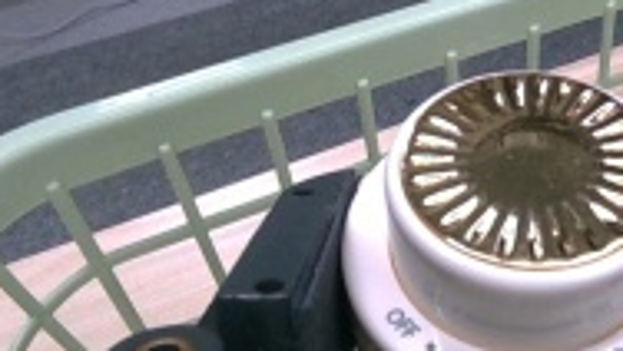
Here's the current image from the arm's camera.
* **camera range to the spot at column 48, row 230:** 44.8 inches
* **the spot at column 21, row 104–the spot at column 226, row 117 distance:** 51.5 inches
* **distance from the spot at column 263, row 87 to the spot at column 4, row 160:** 2.7 inches
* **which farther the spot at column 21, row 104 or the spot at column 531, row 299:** the spot at column 21, row 104
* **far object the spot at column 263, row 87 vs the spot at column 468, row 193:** the spot at column 263, row 87
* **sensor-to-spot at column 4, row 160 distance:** 8.0 inches
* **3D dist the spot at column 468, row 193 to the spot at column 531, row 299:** 0.5 inches
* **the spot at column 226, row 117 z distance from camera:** 8.5 inches
